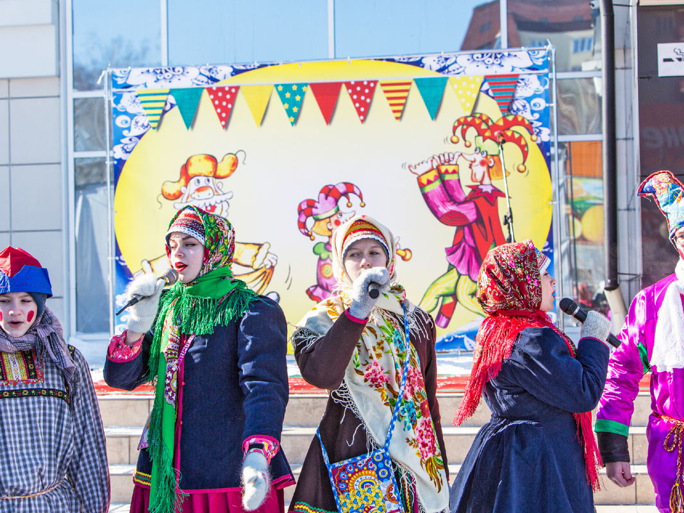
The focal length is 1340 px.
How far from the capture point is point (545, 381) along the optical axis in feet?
13.6

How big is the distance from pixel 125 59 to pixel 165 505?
816 centimetres

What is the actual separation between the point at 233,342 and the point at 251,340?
0.13m

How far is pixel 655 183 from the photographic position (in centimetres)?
530

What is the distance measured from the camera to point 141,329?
402 centimetres

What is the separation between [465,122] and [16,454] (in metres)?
7.16

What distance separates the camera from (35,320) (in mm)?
4357

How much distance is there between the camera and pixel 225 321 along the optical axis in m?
4.14

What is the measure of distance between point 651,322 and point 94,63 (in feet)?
25.2

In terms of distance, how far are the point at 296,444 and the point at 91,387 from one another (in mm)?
3117

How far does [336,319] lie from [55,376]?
3.04 ft

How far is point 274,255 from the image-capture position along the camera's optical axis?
11.1 metres

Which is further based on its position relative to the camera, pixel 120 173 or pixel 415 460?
pixel 120 173

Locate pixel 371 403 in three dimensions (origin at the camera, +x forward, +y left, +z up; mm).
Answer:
(4242, -93, -464)

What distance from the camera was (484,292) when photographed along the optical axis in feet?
14.8

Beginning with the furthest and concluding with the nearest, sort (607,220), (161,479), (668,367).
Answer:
(607,220) → (668,367) → (161,479)

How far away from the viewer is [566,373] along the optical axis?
4120 millimetres

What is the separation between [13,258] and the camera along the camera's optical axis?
14.0 feet

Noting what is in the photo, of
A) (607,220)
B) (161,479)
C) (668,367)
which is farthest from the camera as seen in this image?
(607,220)

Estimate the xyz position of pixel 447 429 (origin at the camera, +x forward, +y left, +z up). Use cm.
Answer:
(760, -60, -99)

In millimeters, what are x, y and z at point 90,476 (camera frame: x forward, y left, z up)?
(4318, 811, -708)

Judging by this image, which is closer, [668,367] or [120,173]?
[668,367]
